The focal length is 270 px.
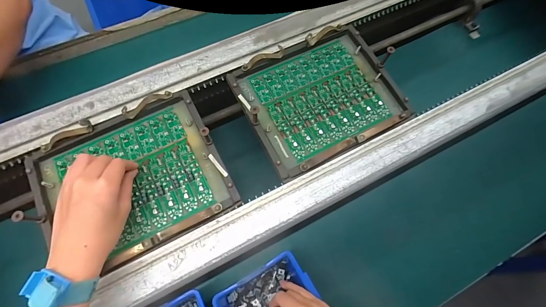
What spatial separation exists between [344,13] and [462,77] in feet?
1.12

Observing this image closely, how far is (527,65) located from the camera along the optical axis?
422mm

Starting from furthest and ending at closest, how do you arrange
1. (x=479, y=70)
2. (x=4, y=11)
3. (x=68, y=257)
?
(x=479, y=70)
(x=4, y=11)
(x=68, y=257)

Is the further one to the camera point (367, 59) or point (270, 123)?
point (367, 59)

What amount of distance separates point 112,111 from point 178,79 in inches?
3.87

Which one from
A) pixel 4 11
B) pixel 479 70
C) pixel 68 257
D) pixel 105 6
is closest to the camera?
pixel 68 257

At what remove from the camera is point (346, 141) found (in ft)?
1.18

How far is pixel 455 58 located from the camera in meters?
0.60

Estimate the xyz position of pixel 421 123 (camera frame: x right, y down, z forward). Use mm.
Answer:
(211, -43, 380)

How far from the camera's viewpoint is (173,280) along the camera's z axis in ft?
0.98

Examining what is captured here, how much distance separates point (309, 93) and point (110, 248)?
312 millimetres

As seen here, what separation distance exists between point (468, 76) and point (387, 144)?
376 millimetres

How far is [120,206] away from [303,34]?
1.132 feet

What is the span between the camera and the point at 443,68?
607 mm

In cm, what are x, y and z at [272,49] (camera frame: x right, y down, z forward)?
(-0.1, -15.9, 40.8)

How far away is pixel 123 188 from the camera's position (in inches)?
11.81

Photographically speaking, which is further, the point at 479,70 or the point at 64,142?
the point at 479,70

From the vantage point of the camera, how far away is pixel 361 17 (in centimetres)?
44.3

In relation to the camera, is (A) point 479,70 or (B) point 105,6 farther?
(B) point 105,6

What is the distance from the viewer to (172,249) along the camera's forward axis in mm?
313

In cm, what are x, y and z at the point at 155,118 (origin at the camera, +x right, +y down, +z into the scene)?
(-16.3, -4.9, 37.2)

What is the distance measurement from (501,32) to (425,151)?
0.43m

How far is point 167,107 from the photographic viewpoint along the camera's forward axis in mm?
376
